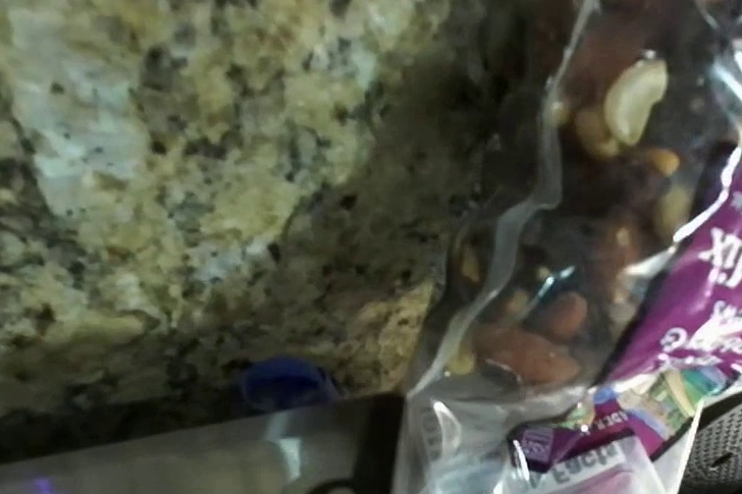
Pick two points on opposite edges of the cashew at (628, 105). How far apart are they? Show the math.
True size ~ 1.6 cm
Edge pixels: (612, 135), (654, 59)
Apparent size = sqrt((654 - 612)**2 + (135 - 59)**2) = 87 px
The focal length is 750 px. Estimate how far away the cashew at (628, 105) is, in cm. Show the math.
Distance = focal length * true size / apparent size = 750 * 1.6 / 87 = 13.8 cm
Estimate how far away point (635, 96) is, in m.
0.150
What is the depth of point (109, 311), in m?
0.183
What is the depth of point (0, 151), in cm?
14.4
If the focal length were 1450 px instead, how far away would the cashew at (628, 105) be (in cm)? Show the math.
Distance = focal length * true size / apparent size = 1450 * 1.6 / 87 = 26.7 cm
